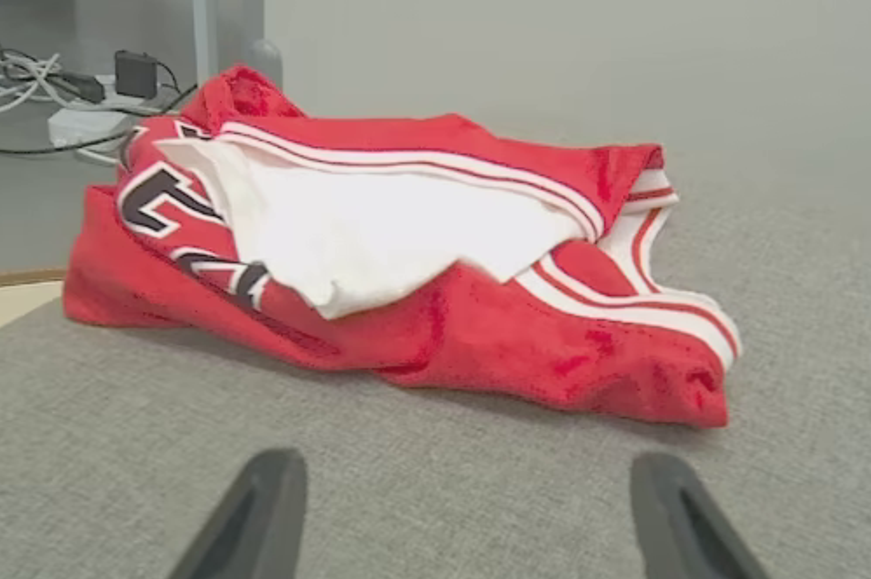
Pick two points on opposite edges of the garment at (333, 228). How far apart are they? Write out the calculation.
Physical size: about 19.6 cm
Opposite edges: (110, 186), (713, 301)
Size in the image = sqrt((713 - 110)^2 + (301 - 186)^2) = 614 px
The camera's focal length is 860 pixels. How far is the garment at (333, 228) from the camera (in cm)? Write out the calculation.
Distance from the camera = focal length * physical size / size in the image = 860 * 19.6 / 614 = 27.5 cm
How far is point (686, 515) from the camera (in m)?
0.09
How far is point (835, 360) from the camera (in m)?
0.30
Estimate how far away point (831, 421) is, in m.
0.27
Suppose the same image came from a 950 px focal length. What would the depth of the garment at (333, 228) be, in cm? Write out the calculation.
Distance from the camera = focal length * physical size / size in the image = 950 * 19.6 / 614 = 30.3 cm
